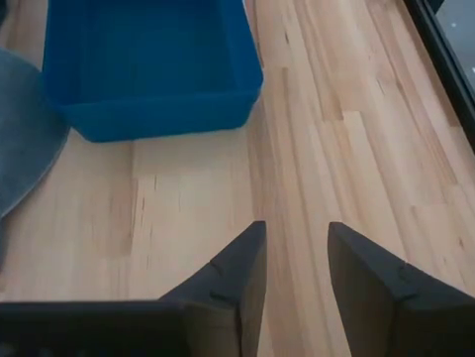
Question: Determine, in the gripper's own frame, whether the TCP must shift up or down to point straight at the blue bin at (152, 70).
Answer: The gripper should go up.

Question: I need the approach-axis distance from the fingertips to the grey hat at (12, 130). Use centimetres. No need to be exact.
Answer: About 17 cm, forward only.

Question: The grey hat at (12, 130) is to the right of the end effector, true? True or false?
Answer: False

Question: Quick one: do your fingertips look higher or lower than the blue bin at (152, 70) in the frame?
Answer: In the frame, the fingertips appear lower than the blue bin at (152, 70).

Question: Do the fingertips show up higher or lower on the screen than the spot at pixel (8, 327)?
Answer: In the image, the fingertips appear higher than the spot at pixel (8, 327).

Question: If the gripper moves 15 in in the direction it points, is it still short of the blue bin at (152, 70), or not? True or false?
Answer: False

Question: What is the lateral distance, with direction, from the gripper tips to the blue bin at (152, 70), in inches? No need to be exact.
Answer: 6 in to the left, roughly.

